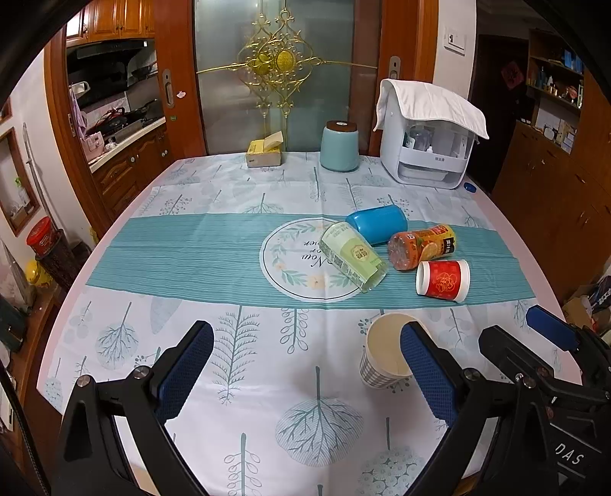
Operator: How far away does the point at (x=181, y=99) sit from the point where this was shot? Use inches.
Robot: 23.5 inches
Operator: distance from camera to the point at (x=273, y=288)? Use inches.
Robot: 14.1 inches
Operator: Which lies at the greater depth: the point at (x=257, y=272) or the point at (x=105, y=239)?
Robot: the point at (x=105, y=239)
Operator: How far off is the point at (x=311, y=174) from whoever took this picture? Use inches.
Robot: 24.5 inches
